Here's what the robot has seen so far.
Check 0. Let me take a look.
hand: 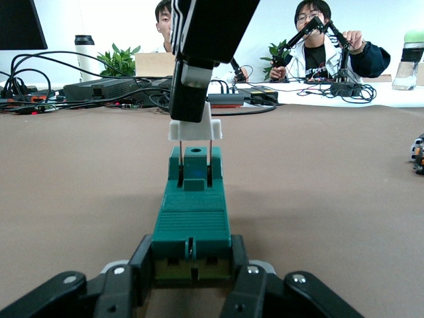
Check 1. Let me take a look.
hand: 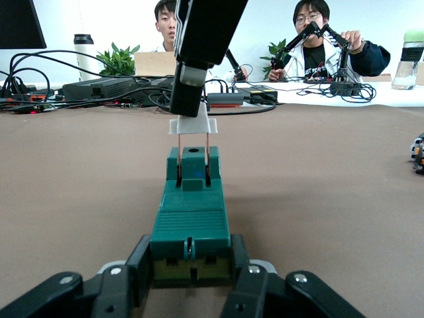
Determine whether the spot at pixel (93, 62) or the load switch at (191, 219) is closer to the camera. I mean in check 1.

The load switch at (191, 219) is nearer the lens.

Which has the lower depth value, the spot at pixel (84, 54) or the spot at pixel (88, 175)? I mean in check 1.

The spot at pixel (88, 175) is closer to the camera.

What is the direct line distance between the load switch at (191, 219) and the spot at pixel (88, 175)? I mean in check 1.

approx 18.1 cm

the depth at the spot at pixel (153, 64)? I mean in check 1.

About 118.2 cm from the camera.

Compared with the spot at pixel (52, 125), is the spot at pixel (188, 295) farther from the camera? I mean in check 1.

Nope.

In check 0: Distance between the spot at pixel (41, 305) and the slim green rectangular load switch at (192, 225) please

7.6 cm or so.

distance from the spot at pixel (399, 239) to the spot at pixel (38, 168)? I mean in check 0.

It comes to 36.5 cm.

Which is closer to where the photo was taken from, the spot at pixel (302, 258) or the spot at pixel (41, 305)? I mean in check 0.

The spot at pixel (41, 305) is closer to the camera.

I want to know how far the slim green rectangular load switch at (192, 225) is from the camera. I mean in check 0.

Close to 14.7 cm.

